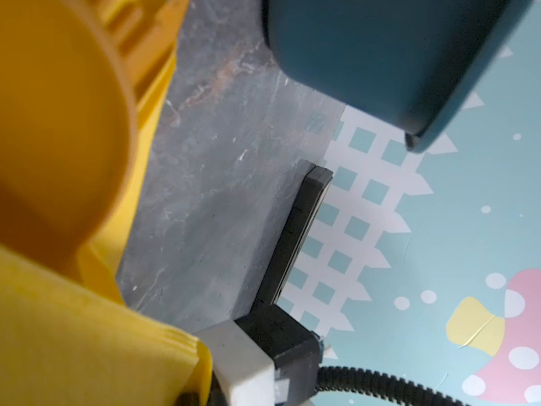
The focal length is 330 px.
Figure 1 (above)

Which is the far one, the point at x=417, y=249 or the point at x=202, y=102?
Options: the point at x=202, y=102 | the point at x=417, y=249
the point at x=417, y=249

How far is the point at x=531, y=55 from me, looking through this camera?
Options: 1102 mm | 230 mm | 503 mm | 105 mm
503 mm

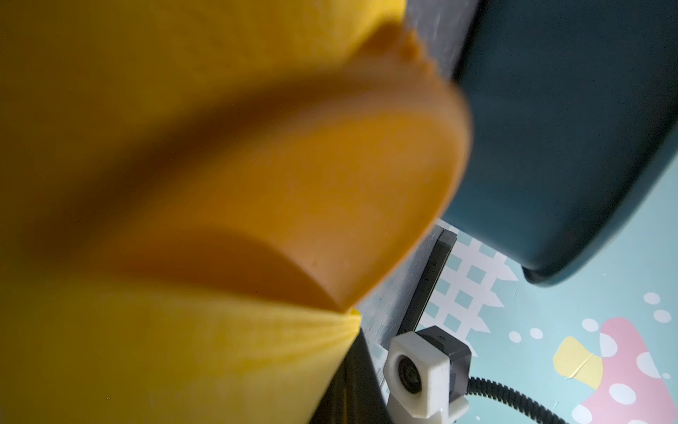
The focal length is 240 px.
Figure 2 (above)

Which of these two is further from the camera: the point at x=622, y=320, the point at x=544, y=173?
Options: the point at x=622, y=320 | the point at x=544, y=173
the point at x=622, y=320

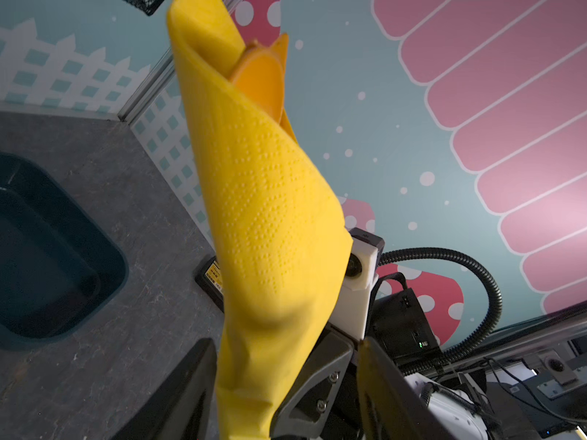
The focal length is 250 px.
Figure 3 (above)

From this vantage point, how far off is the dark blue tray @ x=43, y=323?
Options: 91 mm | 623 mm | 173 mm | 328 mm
328 mm

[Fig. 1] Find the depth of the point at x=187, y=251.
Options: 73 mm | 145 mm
145 mm

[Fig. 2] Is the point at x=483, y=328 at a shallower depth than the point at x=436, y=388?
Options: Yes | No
No

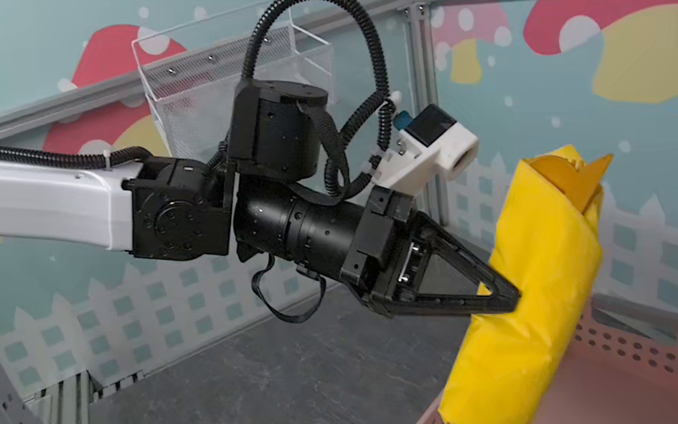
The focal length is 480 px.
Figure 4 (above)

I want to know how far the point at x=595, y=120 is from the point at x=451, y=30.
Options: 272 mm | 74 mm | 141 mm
272 mm

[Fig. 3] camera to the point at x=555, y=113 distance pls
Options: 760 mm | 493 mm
493 mm

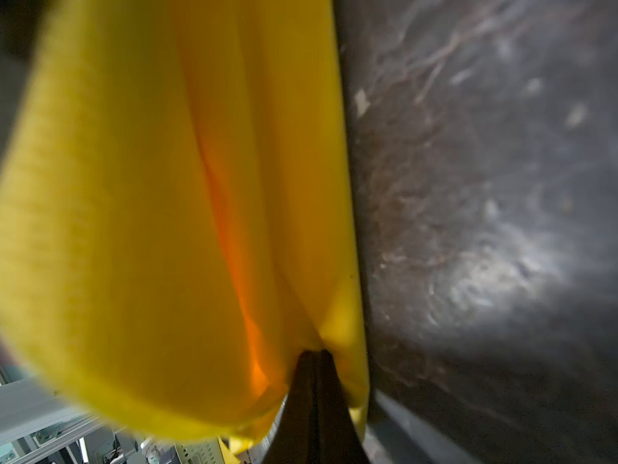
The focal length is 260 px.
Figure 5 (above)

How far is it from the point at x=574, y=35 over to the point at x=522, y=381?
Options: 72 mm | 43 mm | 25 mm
43 mm

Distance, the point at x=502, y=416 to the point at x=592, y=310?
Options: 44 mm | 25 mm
25 mm

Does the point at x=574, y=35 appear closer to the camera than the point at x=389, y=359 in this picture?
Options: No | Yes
Yes

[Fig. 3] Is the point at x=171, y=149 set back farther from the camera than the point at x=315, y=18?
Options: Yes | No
Yes

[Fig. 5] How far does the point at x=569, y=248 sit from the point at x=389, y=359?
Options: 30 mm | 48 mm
48 mm

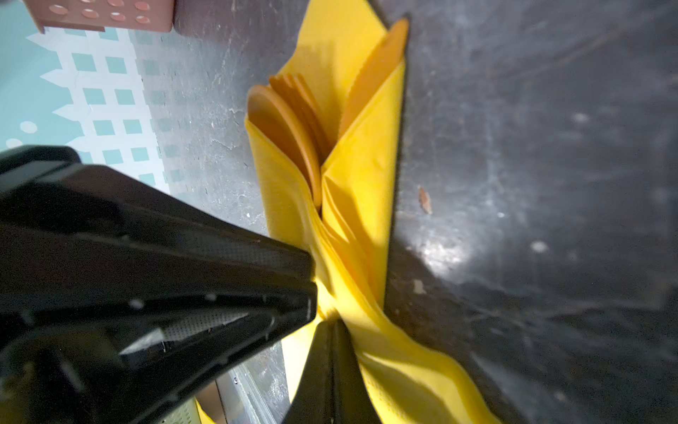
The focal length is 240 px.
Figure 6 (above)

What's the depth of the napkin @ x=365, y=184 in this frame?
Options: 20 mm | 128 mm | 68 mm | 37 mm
68 mm

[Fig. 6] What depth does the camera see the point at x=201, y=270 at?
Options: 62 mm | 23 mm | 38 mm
62 mm

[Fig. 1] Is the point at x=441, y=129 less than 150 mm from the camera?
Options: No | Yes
Yes

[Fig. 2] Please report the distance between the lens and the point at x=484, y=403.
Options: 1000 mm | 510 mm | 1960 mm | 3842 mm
510 mm

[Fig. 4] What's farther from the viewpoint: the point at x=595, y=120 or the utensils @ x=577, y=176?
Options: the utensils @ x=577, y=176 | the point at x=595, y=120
the point at x=595, y=120

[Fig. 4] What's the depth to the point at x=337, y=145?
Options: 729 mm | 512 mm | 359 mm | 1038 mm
359 mm

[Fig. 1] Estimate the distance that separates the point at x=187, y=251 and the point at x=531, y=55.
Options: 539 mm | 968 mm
539 mm

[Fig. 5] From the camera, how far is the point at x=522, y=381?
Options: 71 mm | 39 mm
39 mm

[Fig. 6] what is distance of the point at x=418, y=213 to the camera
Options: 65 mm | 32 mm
65 mm

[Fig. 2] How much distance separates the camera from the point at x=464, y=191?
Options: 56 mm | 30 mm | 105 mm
105 mm

